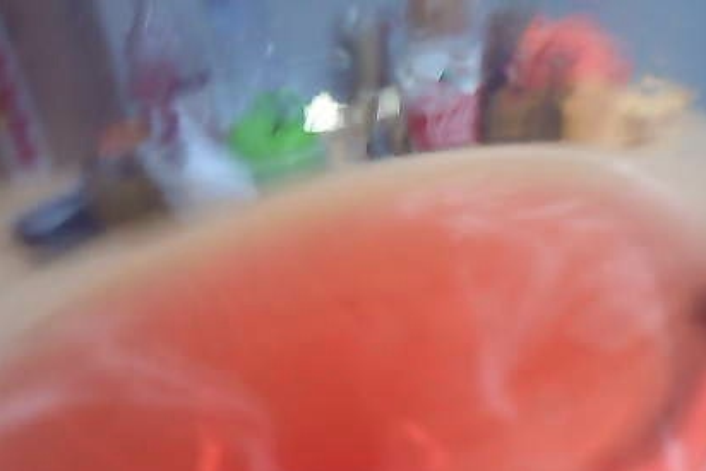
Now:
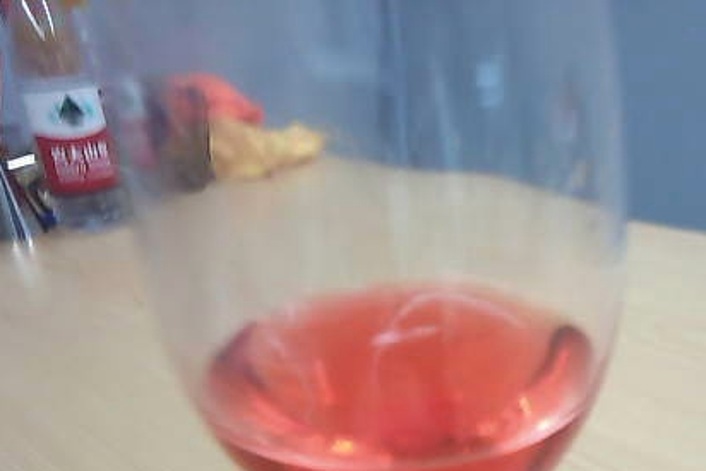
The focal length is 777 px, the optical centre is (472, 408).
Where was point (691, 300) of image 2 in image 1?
out of view
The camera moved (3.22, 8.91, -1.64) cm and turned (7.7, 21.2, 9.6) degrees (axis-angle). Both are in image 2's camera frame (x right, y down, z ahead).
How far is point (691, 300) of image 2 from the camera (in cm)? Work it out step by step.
Match in image 1: out of view, so can't triangulate
Depth ≈ 55.7 cm
